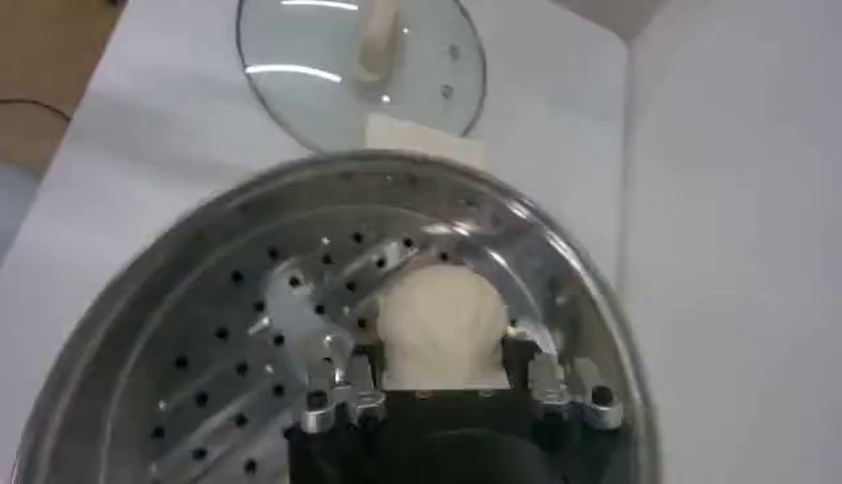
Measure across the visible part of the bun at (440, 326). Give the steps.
Physical size ≈ 6.3 cm
Opposite edges: (375, 328), (507, 325)
Size in the image = √((507 - 375)² + (328 - 325)²) = 132 px
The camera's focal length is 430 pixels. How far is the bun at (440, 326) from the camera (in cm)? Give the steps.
Depth = focal length × physical size / size in the image = 430 × 6.3 / 132 = 20.5 cm
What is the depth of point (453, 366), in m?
0.189
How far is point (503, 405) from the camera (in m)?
0.127
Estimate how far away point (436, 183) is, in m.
0.254
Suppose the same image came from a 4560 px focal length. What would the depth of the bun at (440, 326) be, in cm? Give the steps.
Depth = focal length × physical size / size in the image = 4560 × 6.3 / 132 = 217.6 cm
